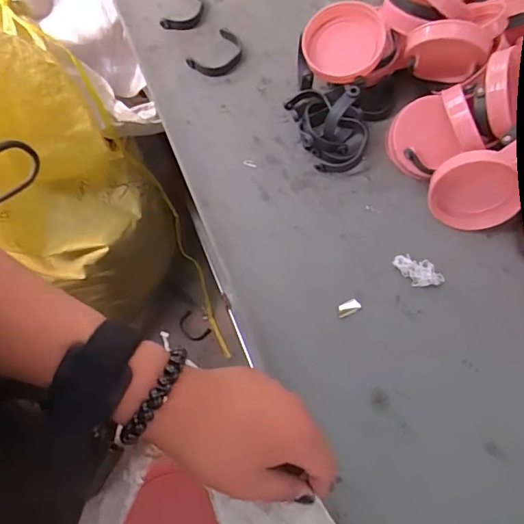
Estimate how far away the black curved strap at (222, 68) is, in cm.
66.5
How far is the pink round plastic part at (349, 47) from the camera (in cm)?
59.9
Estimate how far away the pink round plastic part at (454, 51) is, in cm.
56.9
